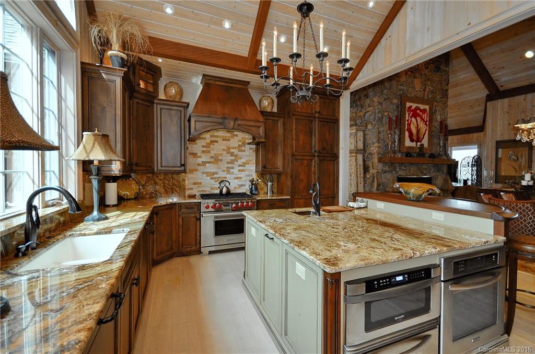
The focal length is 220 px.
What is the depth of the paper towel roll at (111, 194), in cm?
290.4
